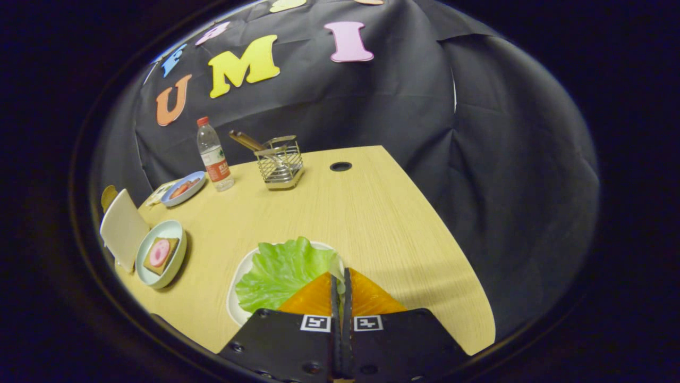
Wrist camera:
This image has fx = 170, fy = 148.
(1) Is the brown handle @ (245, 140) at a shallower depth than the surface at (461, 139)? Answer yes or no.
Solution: Yes.
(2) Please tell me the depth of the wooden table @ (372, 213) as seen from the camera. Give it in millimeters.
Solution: 282 millimetres.
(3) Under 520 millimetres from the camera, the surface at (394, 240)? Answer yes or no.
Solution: Yes.
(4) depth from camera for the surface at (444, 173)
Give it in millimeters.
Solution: 704 millimetres.
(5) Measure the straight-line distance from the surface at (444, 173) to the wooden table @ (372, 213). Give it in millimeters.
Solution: 618 millimetres.
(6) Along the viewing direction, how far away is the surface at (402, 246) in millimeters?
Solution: 214 millimetres.
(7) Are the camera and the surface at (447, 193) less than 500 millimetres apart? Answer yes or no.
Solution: No.
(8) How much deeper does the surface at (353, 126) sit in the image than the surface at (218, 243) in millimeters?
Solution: 420 millimetres.
